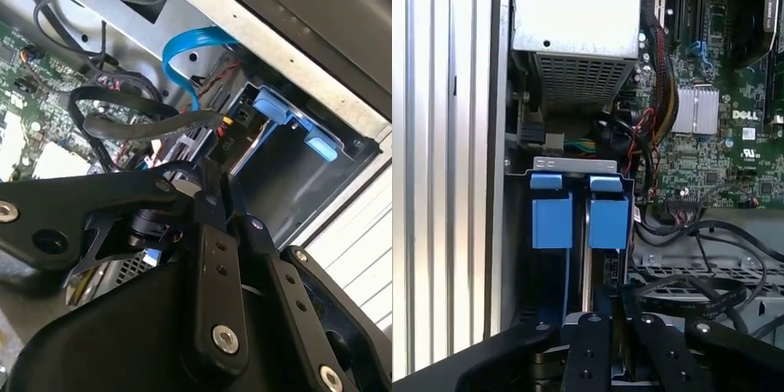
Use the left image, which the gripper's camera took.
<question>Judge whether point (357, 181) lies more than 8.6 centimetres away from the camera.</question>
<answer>Yes</answer>
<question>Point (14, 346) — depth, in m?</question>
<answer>The camera is 0.063 metres from point (14, 346).</answer>
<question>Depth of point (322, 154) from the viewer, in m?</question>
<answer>Depth: 0.154 metres.</answer>
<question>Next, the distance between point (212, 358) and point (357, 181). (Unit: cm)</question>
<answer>I'd say 12.4 centimetres.</answer>
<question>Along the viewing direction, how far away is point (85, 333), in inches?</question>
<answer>Point (85, 333) sits about 2.4 inches away.</answer>
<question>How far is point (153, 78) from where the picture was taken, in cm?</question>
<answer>Estimated at 28.4 centimetres.</answer>
